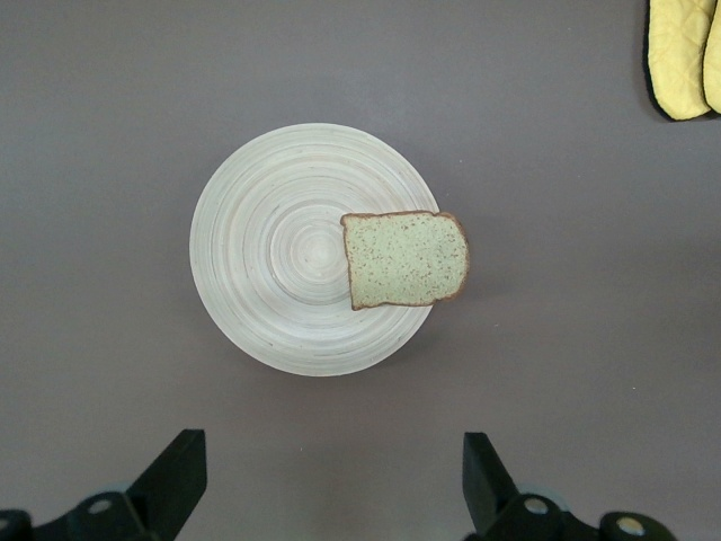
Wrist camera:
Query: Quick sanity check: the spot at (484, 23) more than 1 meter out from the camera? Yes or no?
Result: no
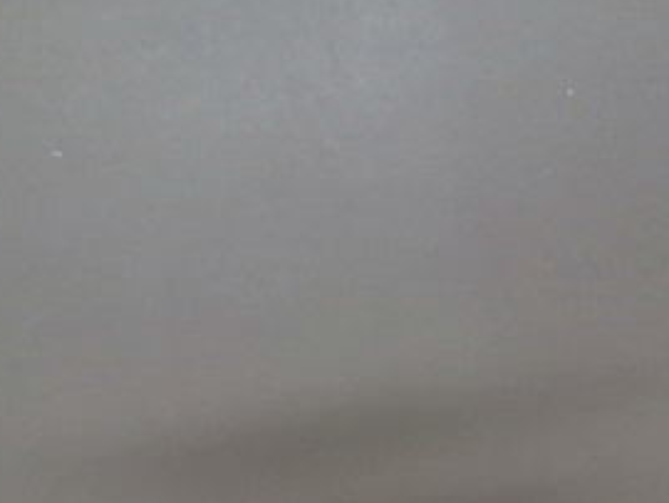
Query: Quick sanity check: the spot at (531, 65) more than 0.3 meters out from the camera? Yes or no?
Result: yes
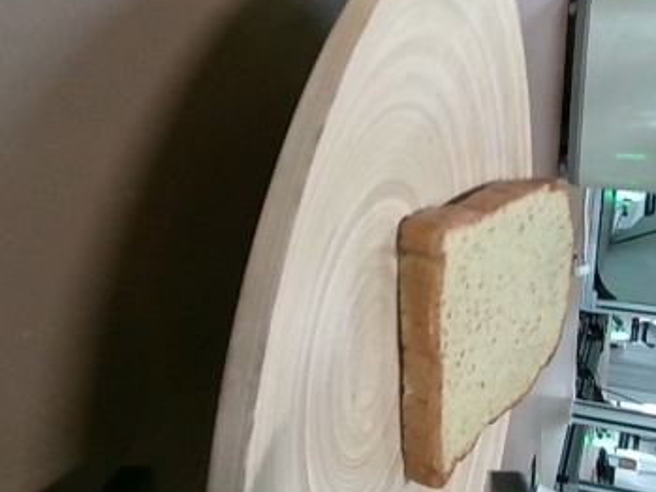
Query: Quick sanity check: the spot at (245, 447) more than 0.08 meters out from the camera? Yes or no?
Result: yes
